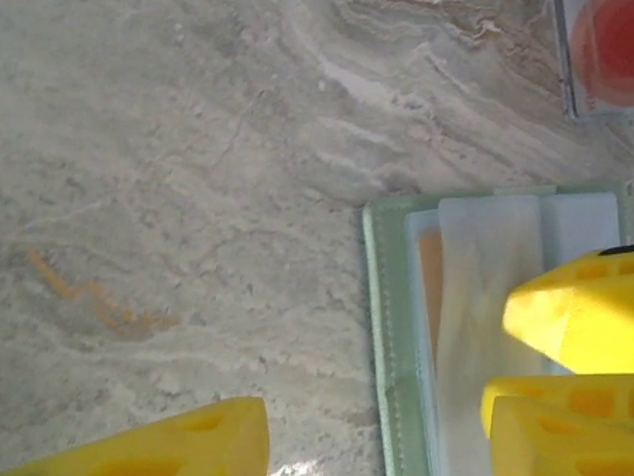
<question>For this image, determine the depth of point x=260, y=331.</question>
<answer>That's 14.1cm.</answer>
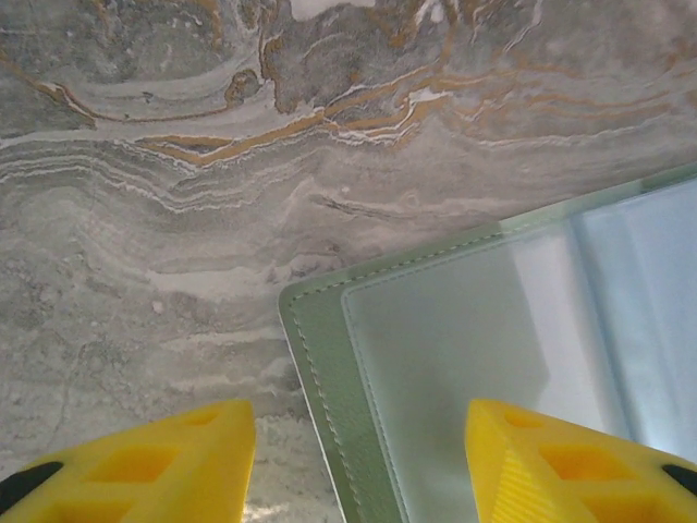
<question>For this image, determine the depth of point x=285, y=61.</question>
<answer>That's 10.5cm.</answer>
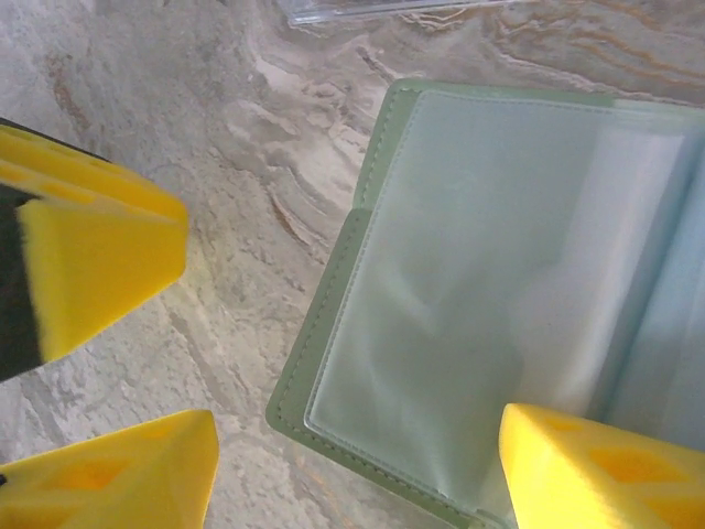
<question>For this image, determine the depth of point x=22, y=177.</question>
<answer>That's 9.3cm.</answer>
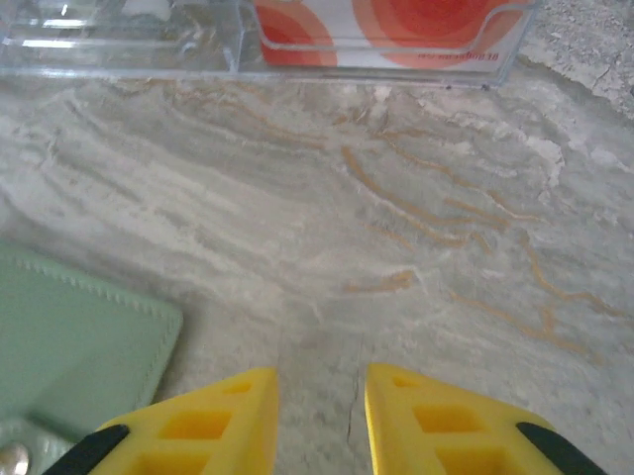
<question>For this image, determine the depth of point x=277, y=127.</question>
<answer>That's 14.2cm.</answer>
